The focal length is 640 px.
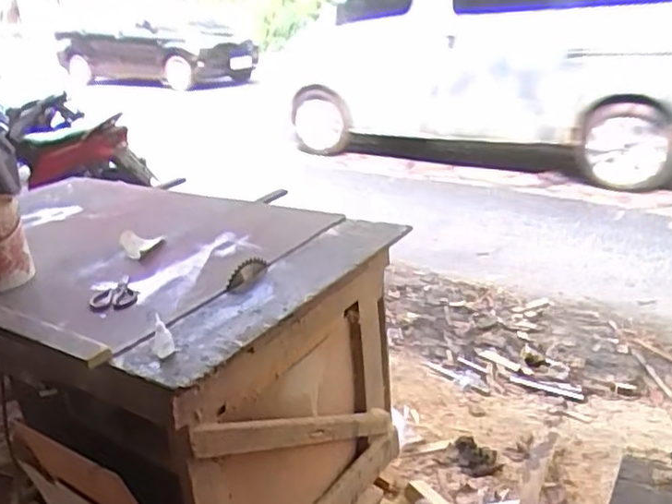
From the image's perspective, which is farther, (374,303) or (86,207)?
(86,207)

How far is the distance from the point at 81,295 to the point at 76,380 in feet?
1.045

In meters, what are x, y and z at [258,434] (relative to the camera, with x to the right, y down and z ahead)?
(-0.161, 0.376, 1.326)

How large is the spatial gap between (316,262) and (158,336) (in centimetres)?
46.5

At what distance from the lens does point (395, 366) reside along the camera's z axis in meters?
2.868

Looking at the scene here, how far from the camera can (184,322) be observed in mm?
1360

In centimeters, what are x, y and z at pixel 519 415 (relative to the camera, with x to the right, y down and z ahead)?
(69.5, 62.2, 244.2)

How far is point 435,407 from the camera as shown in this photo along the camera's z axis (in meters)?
2.538

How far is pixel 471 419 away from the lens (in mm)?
2438

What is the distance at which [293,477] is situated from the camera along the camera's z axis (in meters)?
1.551

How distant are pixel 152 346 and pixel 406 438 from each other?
1.347 metres

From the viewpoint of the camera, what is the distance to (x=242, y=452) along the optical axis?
130.0 cm

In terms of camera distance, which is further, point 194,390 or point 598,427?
point 598,427

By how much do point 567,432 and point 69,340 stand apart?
1741mm

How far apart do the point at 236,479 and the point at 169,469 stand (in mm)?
138

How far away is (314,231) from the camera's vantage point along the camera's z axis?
1848 mm

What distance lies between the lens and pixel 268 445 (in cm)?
136.4

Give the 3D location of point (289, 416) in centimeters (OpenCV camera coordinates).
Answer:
(-11.0, 38.8, 151.6)

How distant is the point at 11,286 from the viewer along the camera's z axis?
159.9cm

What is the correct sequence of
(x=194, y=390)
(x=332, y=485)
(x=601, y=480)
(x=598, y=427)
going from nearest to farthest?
(x=194, y=390) < (x=332, y=485) < (x=601, y=480) < (x=598, y=427)

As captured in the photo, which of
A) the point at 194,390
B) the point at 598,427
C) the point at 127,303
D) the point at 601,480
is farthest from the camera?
the point at 598,427

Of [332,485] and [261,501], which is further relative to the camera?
[332,485]

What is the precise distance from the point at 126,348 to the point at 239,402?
268 mm
